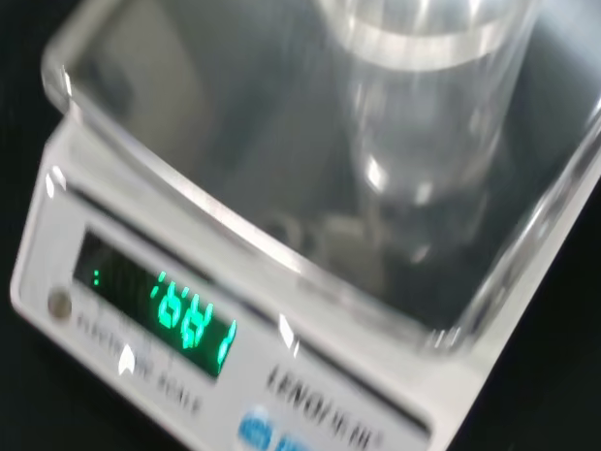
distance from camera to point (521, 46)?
20.0 centimeters.
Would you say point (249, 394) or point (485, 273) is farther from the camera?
Point (249, 394).
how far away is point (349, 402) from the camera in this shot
20.2 centimeters.
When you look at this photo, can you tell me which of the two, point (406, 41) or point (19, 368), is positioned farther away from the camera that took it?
Point (19, 368).
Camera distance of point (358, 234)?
19.4 centimeters.
